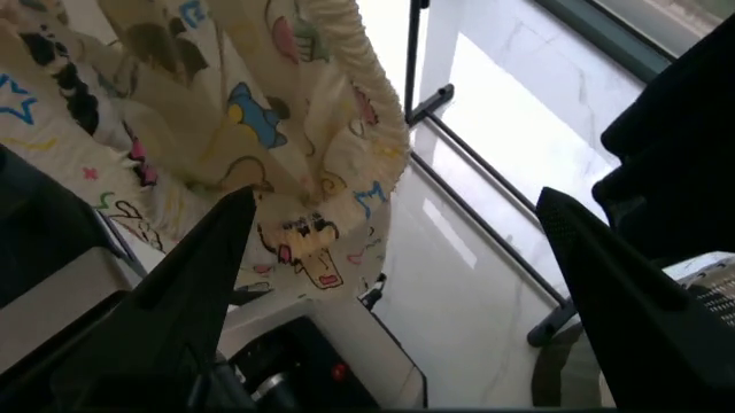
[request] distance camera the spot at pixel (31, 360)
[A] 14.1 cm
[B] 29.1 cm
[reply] B
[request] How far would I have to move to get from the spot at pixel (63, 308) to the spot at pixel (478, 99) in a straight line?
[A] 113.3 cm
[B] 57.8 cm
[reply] A
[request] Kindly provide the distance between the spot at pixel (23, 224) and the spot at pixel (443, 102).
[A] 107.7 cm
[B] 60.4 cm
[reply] A
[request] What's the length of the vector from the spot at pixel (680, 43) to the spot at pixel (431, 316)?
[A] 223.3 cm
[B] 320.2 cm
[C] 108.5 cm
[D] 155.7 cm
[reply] C
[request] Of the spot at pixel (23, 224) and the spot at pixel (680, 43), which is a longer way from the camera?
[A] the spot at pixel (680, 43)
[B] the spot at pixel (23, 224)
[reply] A
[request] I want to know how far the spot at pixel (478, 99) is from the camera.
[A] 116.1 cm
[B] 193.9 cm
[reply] A
